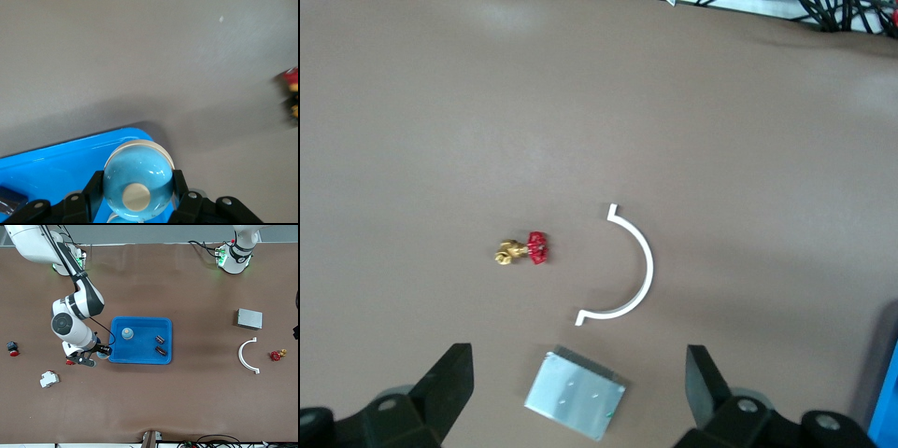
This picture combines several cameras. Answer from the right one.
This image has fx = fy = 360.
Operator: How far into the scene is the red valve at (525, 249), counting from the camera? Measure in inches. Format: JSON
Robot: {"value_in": 22.1}
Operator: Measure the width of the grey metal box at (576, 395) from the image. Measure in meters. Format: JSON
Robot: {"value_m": 0.132}
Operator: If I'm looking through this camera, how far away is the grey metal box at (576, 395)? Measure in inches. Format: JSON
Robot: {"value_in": 21.9}
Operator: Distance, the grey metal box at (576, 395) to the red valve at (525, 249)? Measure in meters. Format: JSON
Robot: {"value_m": 0.238}
